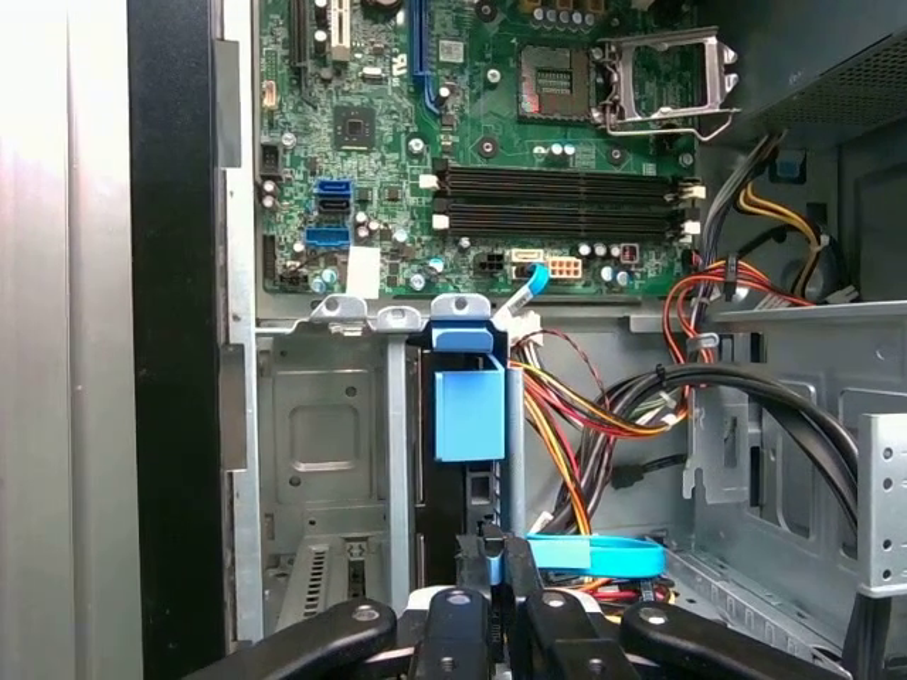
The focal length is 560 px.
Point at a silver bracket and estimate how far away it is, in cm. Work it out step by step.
Position in the image: (618, 116)
Edge pixels: (612, 84), (736, 84)
Size in the image = 736 - 612 = 124 px
True size ≈ 6.5 cm
Distance = focal length · true size / size in the image = 560 · 6.5 / 124 = 29.4 cm
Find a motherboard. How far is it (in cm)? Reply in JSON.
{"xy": [440, 156], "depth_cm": 30.0}
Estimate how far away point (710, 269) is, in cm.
30.1
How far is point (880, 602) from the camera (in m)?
0.20
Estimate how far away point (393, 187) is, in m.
0.29
